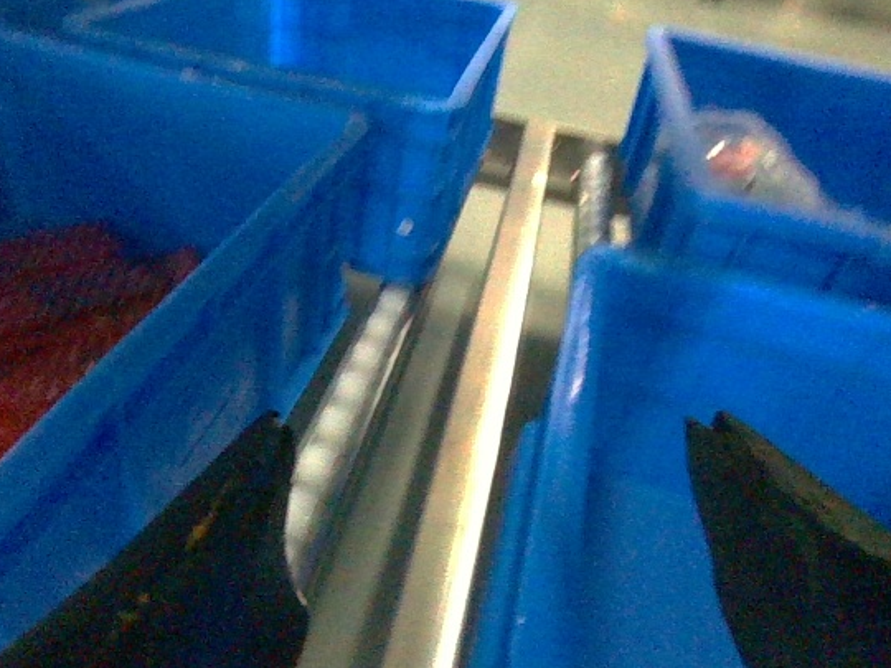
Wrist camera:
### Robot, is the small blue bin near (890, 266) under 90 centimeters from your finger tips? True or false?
True

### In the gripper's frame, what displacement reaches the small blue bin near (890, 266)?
27.8 centimeters to the right, 13.1 centimeters down, 29.4 centimeters forward

